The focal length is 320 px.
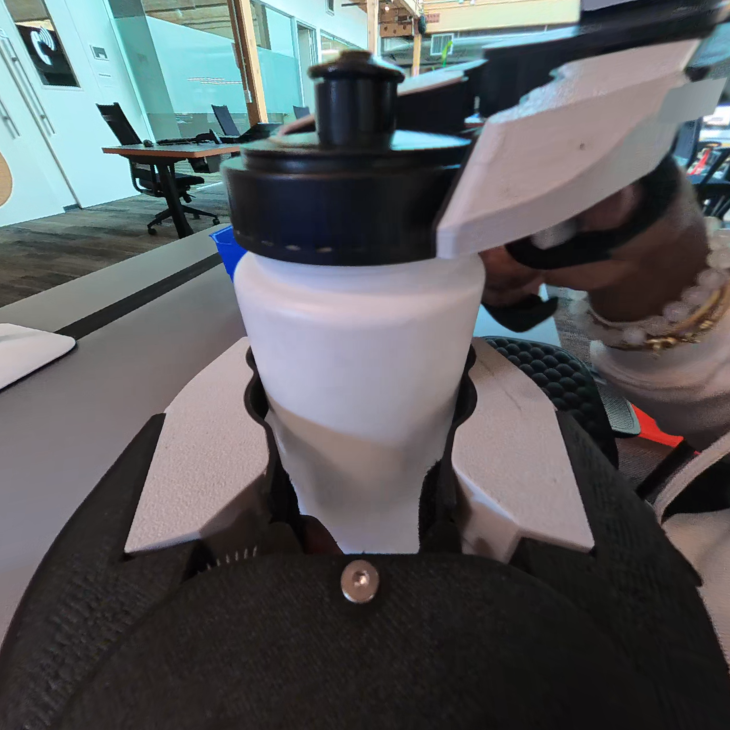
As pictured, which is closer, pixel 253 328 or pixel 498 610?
pixel 498 610

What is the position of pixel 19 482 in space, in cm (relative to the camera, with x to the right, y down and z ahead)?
(-25.9, 8.8, 24.0)

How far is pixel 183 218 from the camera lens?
2302 mm

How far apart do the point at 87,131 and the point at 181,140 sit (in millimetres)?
2771

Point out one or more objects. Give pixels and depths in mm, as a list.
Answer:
- grey tabletop (119, 384): 327 mm
- white squeeze bottle (356, 343): 70 mm

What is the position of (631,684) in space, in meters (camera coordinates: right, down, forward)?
(0.033, 0.040, 0.041)

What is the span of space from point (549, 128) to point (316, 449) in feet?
0.293

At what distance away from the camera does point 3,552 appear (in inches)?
7.95

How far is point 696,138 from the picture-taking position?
2483 mm

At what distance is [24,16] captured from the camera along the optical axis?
3.162 metres

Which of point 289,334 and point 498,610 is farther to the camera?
point 289,334

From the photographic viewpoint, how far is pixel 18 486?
0.237 meters

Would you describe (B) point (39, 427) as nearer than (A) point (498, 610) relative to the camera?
No

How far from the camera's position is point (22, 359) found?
356mm

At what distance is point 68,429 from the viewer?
28.1 cm

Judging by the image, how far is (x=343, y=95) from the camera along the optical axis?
0.062 m

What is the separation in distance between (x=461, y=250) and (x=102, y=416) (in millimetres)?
357

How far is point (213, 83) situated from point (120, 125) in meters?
2.992
